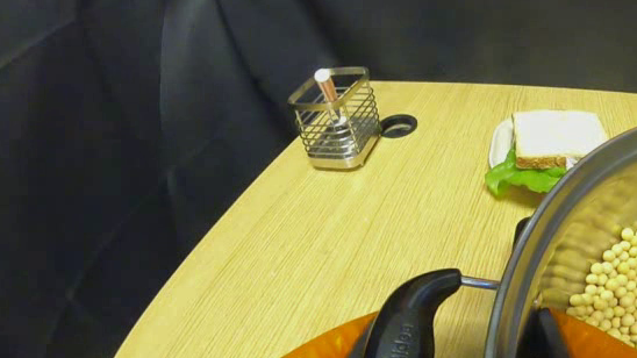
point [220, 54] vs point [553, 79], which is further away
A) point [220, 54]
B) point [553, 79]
A
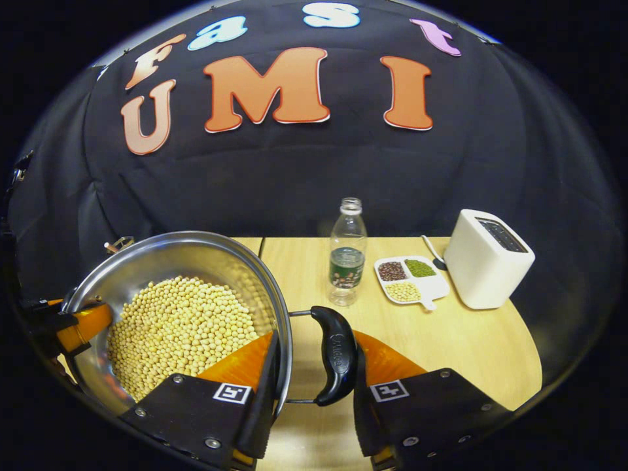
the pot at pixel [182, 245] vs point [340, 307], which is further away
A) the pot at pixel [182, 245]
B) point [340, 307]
B
